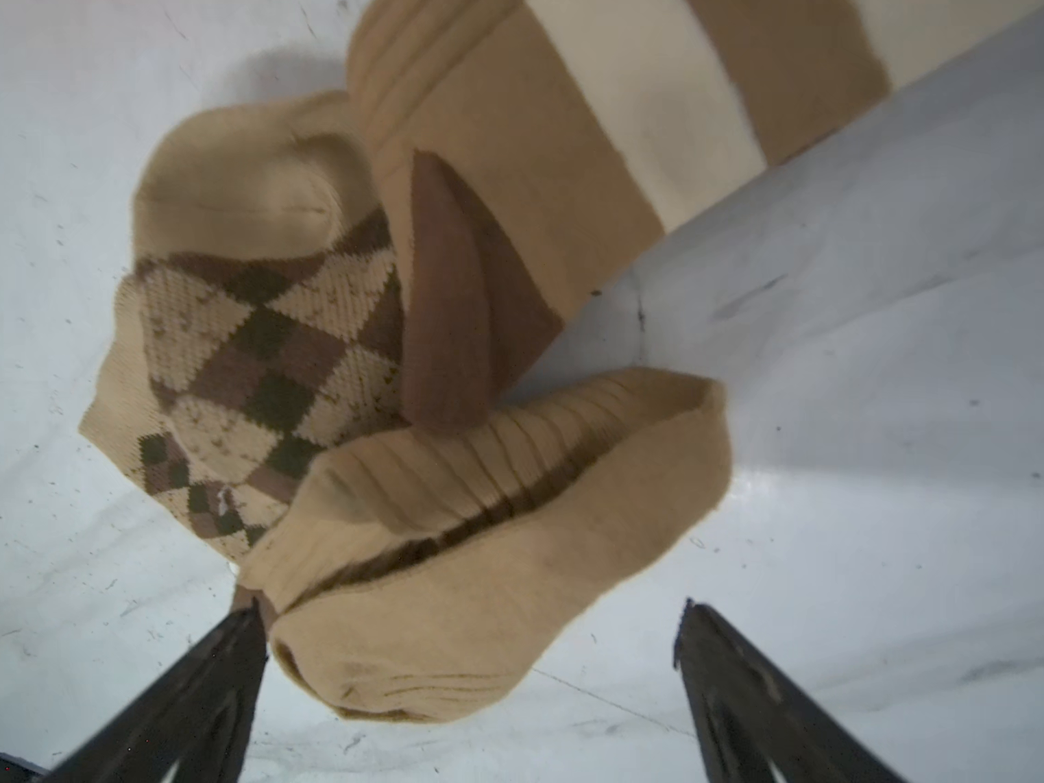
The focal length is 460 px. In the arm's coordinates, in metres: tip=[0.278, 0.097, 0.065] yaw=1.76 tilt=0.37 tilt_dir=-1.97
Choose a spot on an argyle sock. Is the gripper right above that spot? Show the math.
Argyle sock: at (255, 345)
Going straight down, the gripper lands at: (521, 503)
Offset right in the picture ≈ -0.057 m
Offset up in the picture ≈ 0.051 m
Picture right, in the arm's axes = (cos(yaw), sin(yaw)) = (cos(1.76), sin(1.76)) = (-0.188, 0.982)
Picture up, in the arm's axes = (-sin(yaw), cos(yaw)) = (-0.982, -0.188)
Move = offset right × picture right + offset up × picture up = -0.057 × (-0.188, 0.982) + 0.051 × (-0.982, -0.188) = (-0.039, -0.066) m
New position = tip + move = (0.278, 0.097) + (-0.039, -0.066) = (0.239, 0.031) m
Distance to move = √((-0.039)² + (-0.066)²) = 0.077 m
Lined up (within 0.02 m)? 0.077 ≥ 0.02, so no
